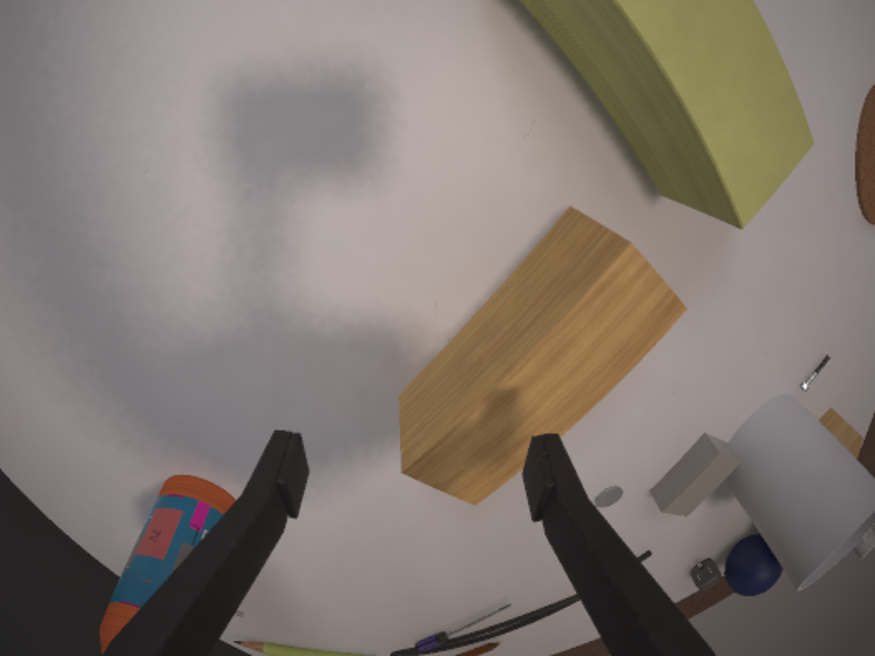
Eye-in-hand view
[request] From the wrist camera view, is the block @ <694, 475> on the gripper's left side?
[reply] No.
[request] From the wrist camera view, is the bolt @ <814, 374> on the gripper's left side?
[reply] No.
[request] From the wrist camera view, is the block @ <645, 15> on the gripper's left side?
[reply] No.
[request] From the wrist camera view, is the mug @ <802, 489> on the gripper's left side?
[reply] No.
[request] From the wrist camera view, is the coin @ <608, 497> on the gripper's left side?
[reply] No.
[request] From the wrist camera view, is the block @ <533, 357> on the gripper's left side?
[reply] No.
